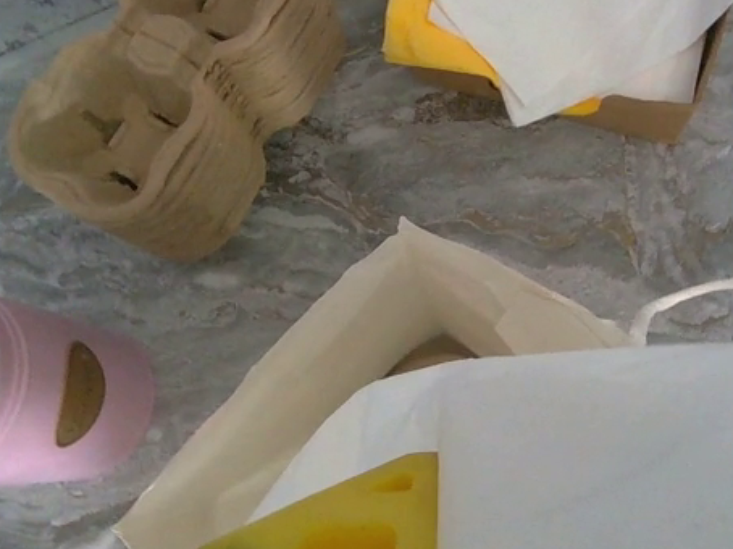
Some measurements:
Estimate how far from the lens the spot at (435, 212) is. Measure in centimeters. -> 46.2 cm
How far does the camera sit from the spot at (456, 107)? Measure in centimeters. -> 48.0 cm
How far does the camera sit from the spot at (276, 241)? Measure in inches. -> 18.7 in
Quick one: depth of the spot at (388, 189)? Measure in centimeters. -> 47.2 cm
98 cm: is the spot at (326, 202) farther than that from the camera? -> no
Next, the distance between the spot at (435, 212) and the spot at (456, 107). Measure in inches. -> 3.4 in
